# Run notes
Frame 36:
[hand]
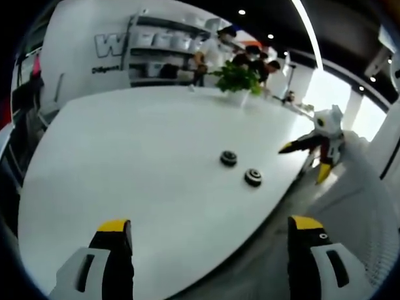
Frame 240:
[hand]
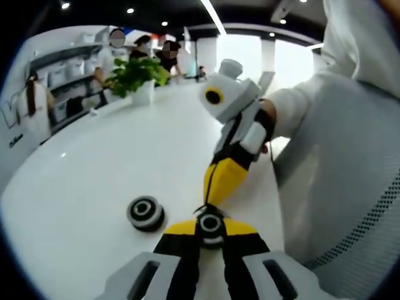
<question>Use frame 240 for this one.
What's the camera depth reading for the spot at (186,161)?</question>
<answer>Approximately 24 cm.</answer>
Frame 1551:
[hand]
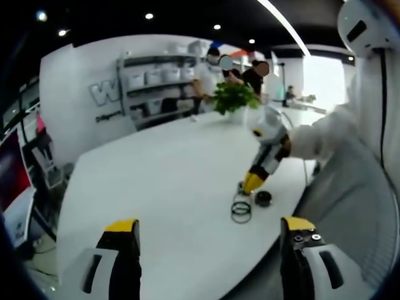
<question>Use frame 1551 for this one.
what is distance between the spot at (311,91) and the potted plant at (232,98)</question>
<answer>Estimated: 461 cm.</answer>
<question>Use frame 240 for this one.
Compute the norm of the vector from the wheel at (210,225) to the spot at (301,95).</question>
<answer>My estimate is 25 cm.</answer>
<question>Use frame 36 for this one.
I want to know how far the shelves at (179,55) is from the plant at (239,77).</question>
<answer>Close to 228 cm.</answer>
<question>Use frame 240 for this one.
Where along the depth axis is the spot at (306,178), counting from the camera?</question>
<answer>Maybe 15 cm.</answer>
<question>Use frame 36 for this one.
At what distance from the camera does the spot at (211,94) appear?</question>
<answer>Depth: 108 cm.</answer>
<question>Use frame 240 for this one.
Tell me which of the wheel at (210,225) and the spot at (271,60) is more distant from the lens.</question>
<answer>It's the spot at (271,60).</answer>
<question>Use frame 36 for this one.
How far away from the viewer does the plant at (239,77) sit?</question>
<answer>About 79 cm from the camera.</answer>
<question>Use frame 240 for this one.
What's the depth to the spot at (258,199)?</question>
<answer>The depth is 16 cm.</answer>
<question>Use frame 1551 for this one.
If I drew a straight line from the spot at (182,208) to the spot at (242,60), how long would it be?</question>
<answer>Roughly 399 cm in a straight line.</answer>
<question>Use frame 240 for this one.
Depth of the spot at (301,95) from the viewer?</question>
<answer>About 19 cm from the camera.</answer>
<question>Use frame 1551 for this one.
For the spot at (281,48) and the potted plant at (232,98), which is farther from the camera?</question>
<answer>The spot at (281,48) sits farther back.</answer>
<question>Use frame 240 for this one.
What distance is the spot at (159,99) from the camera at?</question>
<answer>The spot at (159,99) sits about 79 cm away.</answer>
